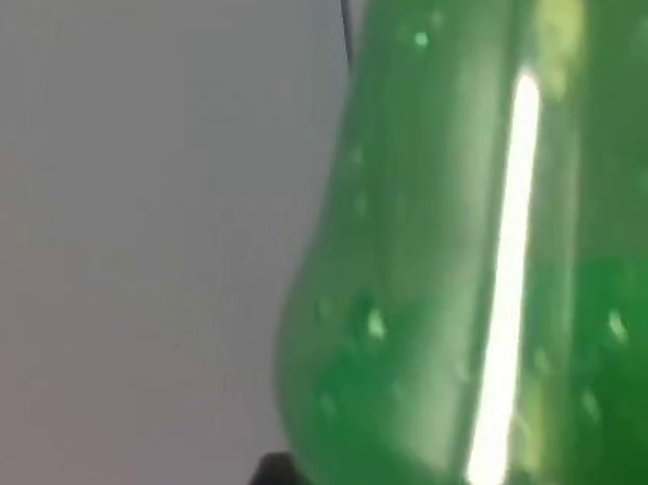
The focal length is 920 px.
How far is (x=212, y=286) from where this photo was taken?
260 millimetres

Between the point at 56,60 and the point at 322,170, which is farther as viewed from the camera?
the point at 322,170

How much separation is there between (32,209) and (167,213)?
0.035m

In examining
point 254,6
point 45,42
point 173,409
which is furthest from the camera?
point 173,409

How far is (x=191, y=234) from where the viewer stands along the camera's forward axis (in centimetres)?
25.2

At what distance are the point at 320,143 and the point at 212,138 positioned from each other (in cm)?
3.4

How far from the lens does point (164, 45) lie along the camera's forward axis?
0.232 meters

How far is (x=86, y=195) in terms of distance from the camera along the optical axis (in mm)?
234

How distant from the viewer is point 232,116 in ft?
0.812

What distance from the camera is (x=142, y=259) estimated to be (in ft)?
0.808

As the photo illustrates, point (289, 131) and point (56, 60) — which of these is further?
point (289, 131)

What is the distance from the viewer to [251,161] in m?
0.254

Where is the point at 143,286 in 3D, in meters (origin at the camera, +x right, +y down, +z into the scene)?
(-0.049, 0.012, 0.249)

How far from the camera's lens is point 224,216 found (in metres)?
0.255

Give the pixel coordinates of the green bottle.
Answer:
(555, 275)

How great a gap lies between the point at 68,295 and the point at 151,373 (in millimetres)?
35

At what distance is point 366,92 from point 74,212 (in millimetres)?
84

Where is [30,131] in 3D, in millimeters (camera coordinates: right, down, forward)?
(-70, -26, 222)
